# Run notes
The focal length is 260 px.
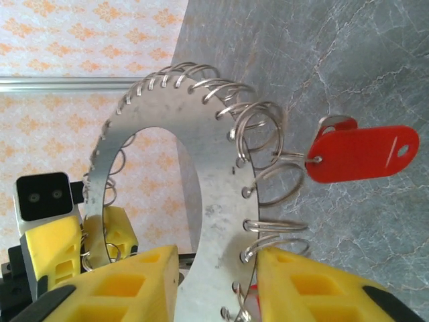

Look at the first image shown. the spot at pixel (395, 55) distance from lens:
155 millimetres
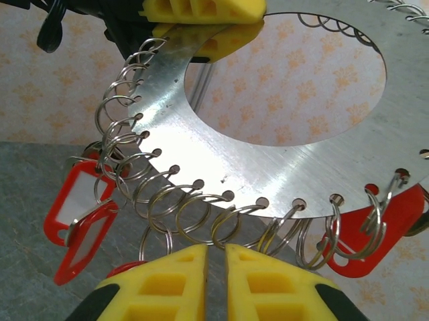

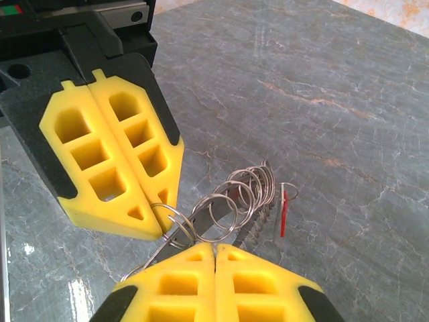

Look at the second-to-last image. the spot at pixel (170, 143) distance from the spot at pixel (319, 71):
627 millimetres
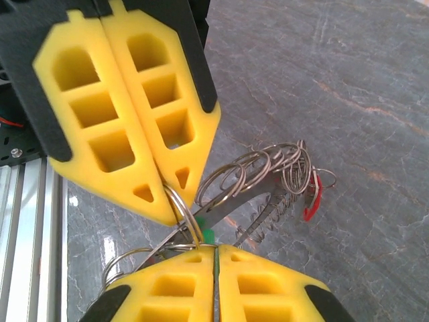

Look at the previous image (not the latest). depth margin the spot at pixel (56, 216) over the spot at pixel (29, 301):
54 millimetres
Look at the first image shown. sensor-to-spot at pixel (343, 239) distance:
208 millimetres
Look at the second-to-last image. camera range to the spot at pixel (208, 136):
353 millimetres
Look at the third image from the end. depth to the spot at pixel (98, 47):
655 millimetres
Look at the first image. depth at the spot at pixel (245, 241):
96 millimetres
